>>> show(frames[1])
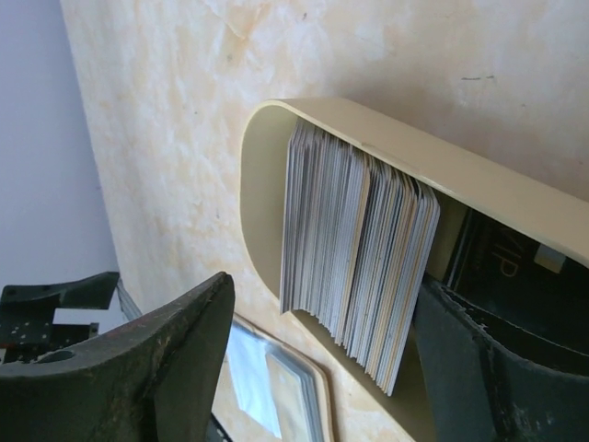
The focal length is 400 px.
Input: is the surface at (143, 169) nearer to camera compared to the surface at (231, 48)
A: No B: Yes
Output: A
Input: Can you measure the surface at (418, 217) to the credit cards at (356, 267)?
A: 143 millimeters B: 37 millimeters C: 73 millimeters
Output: B
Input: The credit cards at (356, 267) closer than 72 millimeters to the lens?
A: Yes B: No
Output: B
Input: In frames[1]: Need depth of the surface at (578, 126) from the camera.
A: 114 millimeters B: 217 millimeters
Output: A
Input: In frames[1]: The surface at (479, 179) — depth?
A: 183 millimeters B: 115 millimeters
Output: B
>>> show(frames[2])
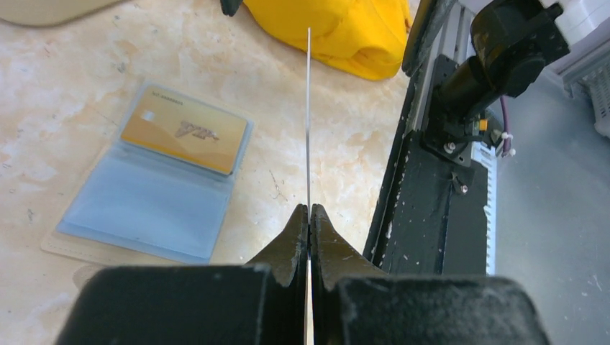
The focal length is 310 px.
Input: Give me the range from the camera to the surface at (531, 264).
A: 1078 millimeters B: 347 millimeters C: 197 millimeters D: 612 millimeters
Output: B
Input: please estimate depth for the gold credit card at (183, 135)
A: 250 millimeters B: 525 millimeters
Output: A
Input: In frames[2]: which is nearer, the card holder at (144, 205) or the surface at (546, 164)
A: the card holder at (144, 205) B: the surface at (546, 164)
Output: A
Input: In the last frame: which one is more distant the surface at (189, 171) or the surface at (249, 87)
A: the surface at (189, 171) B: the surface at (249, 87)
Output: B
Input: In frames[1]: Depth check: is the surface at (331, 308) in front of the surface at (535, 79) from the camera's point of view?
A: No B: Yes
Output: A
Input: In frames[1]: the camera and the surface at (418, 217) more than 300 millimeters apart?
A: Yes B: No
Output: B
